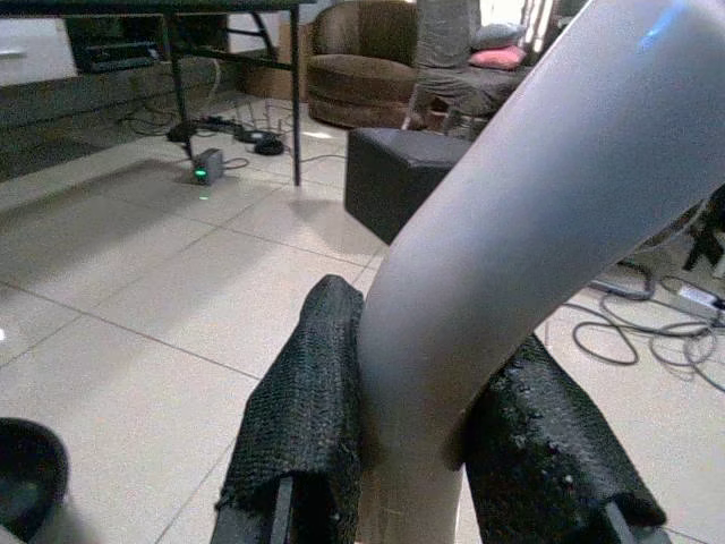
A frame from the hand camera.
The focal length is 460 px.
the spot at (323,345) range from camera: 7 centimeters
estimated depth of the spot at (660,343): 105 centimeters
closer to viewer the spot at (673,385) vs the spot at (417,401): the spot at (417,401)
which nearer the spot at (67,356) or the spot at (436,402): the spot at (436,402)
the spot at (323,345) to the spot at (688,331) dist: 130 centimeters
the spot at (688,331) depth estimate: 109 centimeters
